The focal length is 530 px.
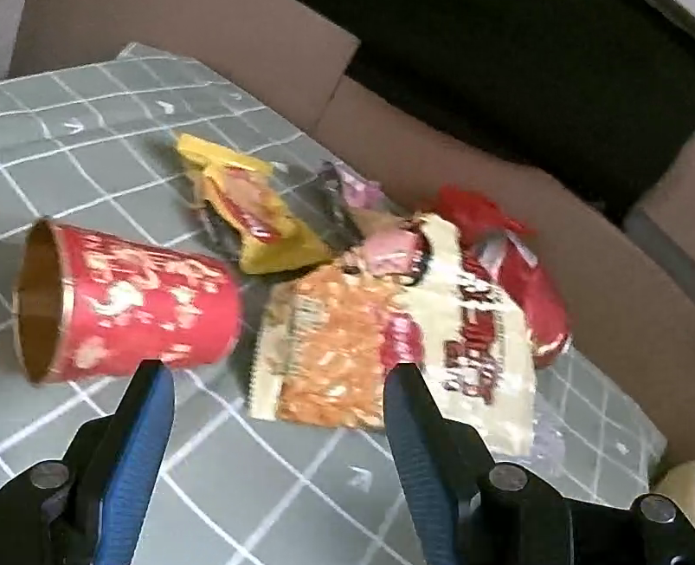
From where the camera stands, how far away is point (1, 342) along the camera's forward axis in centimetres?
18.9

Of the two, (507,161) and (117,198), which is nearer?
(117,198)

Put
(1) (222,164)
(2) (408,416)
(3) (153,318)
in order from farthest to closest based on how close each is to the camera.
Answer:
(1) (222,164)
(3) (153,318)
(2) (408,416)

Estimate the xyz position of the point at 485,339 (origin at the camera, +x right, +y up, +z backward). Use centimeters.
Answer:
(7.9, -3.3, -29.4)

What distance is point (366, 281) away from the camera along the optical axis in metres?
0.276

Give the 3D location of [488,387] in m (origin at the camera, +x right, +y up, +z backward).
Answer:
(0.079, -0.059, -0.286)

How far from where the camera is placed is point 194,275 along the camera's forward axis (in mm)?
208

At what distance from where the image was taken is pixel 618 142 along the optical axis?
0.384 m

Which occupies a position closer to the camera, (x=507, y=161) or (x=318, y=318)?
(x=318, y=318)

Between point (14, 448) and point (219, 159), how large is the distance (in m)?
0.242

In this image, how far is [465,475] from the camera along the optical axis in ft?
0.270

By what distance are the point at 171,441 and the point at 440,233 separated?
0.184m

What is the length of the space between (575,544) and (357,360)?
7.54 inches

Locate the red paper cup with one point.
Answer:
[124,313]

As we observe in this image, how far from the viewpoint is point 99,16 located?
21.64 inches

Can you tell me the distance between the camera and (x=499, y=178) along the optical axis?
454 millimetres

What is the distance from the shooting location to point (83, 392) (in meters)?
0.198

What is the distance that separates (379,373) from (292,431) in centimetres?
5.2
